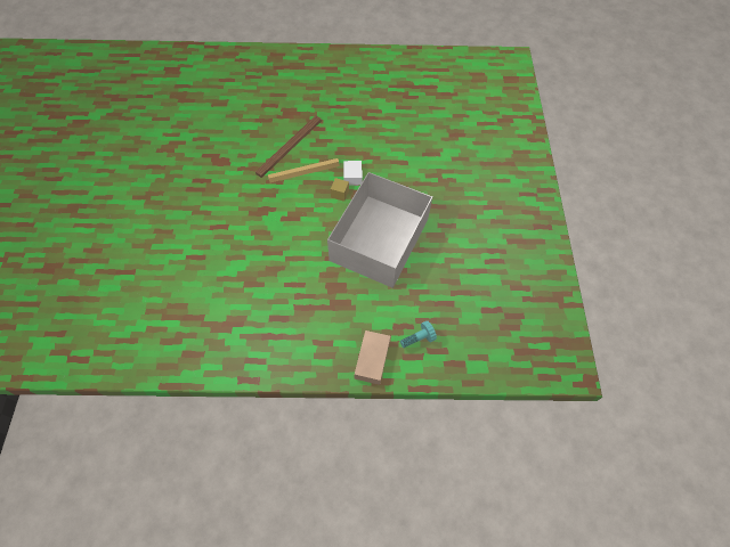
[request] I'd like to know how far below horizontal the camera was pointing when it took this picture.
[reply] 62°.
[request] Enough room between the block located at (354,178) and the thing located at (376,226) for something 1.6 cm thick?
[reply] Yes.
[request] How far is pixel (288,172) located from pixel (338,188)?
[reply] 12.2 cm.
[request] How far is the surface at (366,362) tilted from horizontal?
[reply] 0°.
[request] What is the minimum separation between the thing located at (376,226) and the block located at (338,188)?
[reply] 3.8 cm.
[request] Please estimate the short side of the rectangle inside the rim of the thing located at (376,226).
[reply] 13.5 cm.
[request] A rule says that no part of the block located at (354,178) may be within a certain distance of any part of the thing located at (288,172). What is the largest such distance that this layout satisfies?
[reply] 1.2 cm.
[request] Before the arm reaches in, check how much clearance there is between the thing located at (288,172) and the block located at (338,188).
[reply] 5.2 cm.
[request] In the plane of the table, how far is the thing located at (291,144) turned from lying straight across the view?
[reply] 54°.
